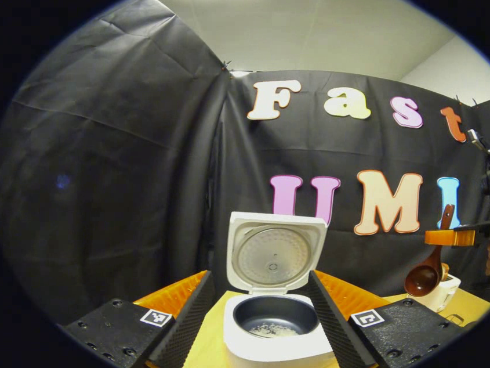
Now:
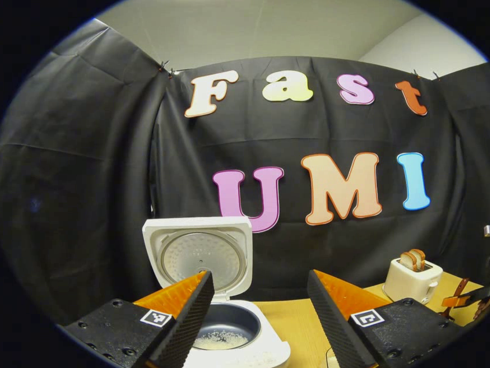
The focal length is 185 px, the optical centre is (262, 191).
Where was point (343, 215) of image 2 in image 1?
[386, 228]
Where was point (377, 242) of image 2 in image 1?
[412, 256]
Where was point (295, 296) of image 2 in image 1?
hidden
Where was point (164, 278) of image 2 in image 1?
[234, 269]
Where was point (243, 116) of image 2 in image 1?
[306, 126]
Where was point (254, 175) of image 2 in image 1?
[311, 183]
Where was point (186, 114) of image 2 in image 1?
[248, 116]
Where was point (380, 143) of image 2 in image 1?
[425, 166]
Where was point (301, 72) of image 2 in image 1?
[359, 90]
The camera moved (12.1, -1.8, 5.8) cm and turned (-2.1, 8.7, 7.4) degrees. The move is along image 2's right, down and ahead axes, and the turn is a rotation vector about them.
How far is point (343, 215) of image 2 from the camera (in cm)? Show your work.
In image 1: (386, 228)
Lens distortion: too large to triangulate
Depth by eye ≈ 66.5 cm
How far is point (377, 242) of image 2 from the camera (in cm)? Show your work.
In image 1: (412, 256)
Lens distortion: too large to triangulate
Depth by eye ≈ 65.5 cm
